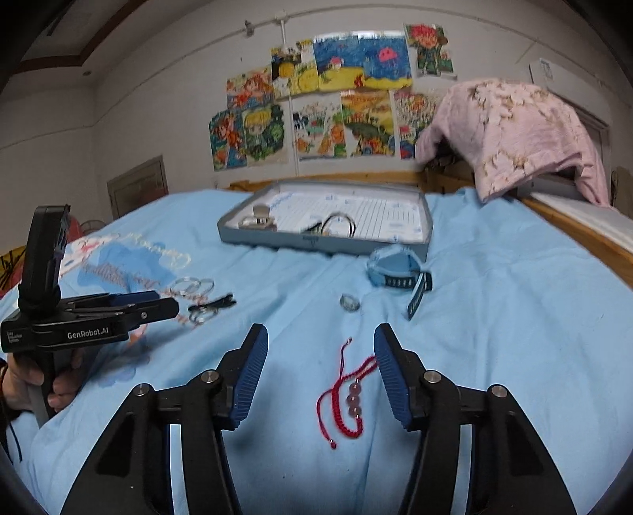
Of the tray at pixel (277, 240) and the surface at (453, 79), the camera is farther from the surface at (453, 79).
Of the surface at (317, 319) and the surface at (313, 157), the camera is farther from the surface at (313, 157).
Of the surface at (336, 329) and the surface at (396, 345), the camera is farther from the surface at (336, 329).
